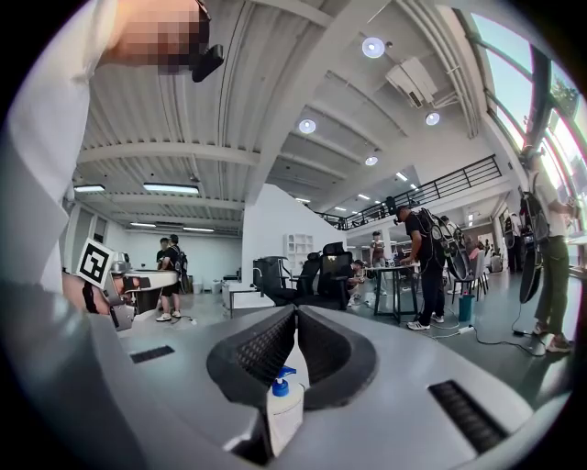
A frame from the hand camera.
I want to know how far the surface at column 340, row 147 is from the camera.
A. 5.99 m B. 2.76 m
A

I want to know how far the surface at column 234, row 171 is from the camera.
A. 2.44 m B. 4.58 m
A

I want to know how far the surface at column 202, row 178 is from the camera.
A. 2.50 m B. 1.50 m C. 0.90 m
A

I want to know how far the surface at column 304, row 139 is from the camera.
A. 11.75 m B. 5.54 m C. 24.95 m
B

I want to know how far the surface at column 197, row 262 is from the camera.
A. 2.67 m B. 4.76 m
B

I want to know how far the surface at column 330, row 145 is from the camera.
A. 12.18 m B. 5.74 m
B

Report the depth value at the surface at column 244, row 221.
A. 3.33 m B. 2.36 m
A

